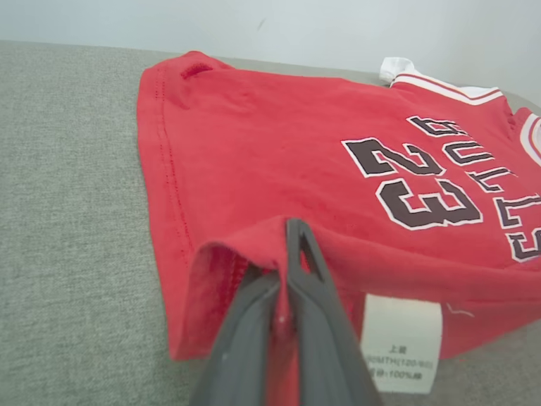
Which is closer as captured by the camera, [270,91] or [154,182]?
[154,182]

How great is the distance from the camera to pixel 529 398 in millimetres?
163

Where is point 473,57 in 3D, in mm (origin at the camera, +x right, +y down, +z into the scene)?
(435, -311, 719)

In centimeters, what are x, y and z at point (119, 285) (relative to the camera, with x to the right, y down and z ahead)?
(-6.6, 3.6, 14.9)

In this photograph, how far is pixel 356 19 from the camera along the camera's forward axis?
58.3 centimetres

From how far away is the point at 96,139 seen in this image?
212 mm

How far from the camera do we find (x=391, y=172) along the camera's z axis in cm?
25.6

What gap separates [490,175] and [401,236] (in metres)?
0.15

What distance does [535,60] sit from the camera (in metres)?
0.79

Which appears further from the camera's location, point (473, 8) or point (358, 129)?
point (473, 8)

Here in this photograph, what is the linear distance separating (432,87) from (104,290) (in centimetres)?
39.0

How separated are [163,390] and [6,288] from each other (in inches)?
3.04

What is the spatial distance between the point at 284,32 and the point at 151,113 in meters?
0.40

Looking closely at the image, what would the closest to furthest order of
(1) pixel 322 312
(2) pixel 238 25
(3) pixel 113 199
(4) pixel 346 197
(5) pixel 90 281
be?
(1) pixel 322 312
(5) pixel 90 281
(3) pixel 113 199
(4) pixel 346 197
(2) pixel 238 25

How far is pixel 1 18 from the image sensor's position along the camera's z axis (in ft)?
1.40

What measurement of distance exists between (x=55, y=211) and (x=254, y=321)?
143mm

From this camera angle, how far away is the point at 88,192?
180 mm

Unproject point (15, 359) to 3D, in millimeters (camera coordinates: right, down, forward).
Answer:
(-94, 57, 121)

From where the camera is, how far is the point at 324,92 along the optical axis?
0.32 meters

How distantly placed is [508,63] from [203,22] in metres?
0.69

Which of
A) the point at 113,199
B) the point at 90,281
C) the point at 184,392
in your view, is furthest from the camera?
the point at 113,199

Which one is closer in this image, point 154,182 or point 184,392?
point 184,392

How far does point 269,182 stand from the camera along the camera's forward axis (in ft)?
0.70
